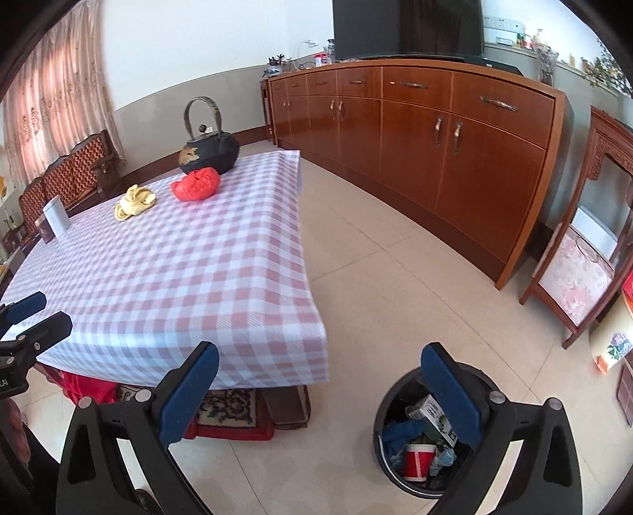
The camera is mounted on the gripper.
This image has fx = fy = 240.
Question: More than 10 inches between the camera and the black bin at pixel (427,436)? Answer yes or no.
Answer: Yes

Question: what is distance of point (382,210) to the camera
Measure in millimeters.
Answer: 1183 millimeters

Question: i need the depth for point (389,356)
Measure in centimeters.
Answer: 62.9 centimeters

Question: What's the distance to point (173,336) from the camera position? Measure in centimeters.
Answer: 18.8 centimeters

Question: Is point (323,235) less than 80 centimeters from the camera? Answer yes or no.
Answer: No

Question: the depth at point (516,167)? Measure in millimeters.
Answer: 521 millimeters

